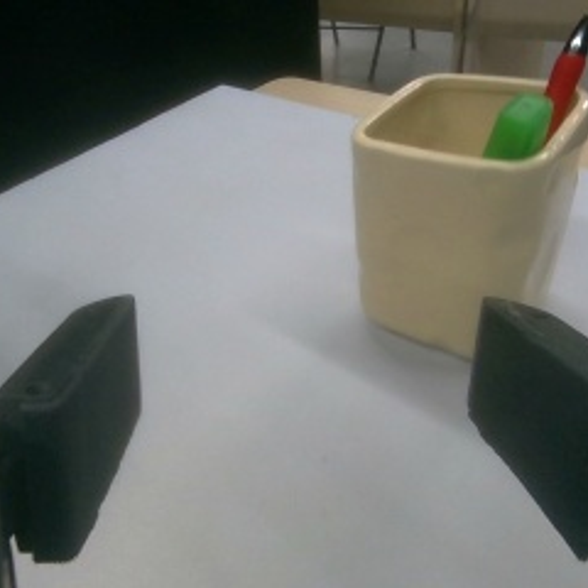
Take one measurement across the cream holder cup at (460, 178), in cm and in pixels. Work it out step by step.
Actual size ≈ 13.2 cm
Edge pixels: (424, 342), (483, 77)
Size in the image = √((483 − 424)² + (342 − 77)²) = 271 px
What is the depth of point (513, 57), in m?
1.576
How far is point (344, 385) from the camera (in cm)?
26.7
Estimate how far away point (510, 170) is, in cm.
19.0
